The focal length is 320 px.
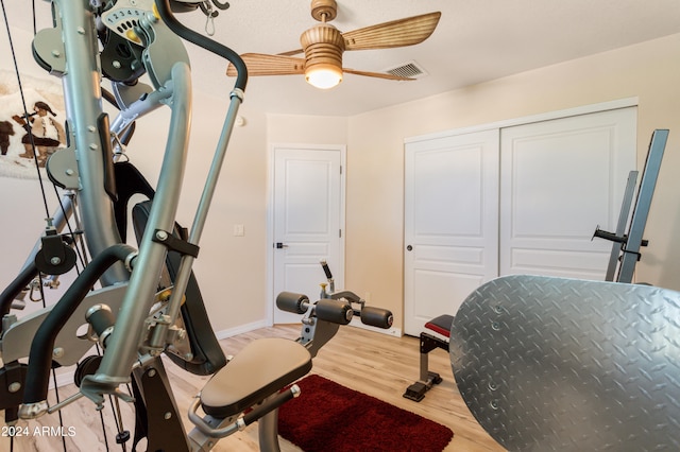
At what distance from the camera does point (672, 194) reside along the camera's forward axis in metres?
2.17

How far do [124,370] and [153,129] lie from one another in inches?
110

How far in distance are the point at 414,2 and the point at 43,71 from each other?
2590 millimetres

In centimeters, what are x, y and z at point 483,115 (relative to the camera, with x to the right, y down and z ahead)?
(133, -103, 296)

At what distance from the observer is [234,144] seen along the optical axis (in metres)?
3.47

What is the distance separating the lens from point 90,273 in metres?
0.57

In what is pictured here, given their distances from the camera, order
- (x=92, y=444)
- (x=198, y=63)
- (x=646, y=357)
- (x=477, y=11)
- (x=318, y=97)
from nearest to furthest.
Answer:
(x=646, y=357) → (x=92, y=444) → (x=477, y=11) → (x=198, y=63) → (x=318, y=97)

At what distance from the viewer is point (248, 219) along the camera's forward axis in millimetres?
3590

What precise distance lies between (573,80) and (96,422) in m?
4.05

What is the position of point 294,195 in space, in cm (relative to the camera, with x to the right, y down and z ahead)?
(-53, -36, 378)

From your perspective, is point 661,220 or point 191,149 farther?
point 191,149

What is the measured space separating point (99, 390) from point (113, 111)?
260cm

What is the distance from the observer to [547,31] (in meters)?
2.17

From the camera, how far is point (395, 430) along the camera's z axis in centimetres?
179

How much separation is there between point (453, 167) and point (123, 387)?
10.9ft

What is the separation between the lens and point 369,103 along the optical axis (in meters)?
3.47

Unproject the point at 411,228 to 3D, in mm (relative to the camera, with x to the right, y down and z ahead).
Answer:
(762, 28, 3398)

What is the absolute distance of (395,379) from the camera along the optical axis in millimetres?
2424

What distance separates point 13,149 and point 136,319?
8.17ft

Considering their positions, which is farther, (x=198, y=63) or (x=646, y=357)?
(x=198, y=63)

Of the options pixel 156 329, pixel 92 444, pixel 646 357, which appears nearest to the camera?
pixel 646 357

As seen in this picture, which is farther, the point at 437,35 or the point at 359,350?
the point at 359,350

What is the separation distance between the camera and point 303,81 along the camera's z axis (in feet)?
9.60
